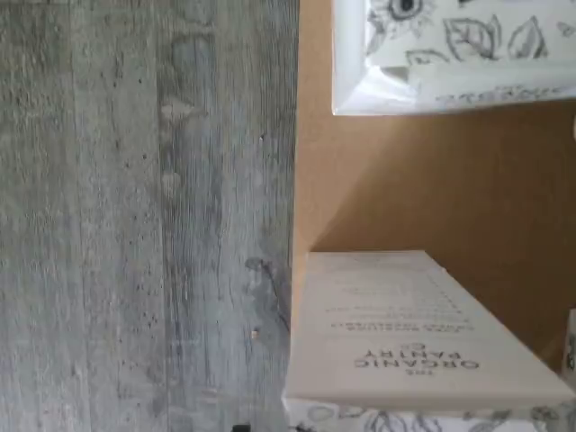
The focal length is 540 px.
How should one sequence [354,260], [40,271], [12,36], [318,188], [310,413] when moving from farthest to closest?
1. [40,271]
2. [12,36]
3. [318,188]
4. [354,260]
5. [310,413]

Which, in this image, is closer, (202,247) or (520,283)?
(520,283)

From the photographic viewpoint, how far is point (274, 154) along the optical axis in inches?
14.34

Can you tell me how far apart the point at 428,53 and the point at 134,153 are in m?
0.291

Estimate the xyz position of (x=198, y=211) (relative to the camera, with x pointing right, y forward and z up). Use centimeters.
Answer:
(-6.6, 37.0, 1.0)

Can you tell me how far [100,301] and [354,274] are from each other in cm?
21.4

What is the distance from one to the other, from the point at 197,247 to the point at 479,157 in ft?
0.630

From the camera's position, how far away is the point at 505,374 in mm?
128

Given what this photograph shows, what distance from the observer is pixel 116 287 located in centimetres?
37.8

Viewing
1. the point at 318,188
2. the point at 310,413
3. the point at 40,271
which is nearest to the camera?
the point at 310,413

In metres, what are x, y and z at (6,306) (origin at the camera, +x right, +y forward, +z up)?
(-0.201, 0.380, -0.056)

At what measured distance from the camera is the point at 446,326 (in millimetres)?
164

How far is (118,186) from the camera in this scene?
0.367 m

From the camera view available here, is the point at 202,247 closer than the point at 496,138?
No

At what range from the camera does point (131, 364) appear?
386mm

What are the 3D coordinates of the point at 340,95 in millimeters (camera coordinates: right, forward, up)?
(19, 226, 54)

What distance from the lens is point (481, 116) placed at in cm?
28.9

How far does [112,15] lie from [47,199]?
12.8cm

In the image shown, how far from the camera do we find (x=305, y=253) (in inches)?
11.95

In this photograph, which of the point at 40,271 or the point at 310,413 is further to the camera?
the point at 40,271

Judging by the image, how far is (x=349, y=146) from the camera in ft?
0.965

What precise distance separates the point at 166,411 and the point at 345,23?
31.5 cm
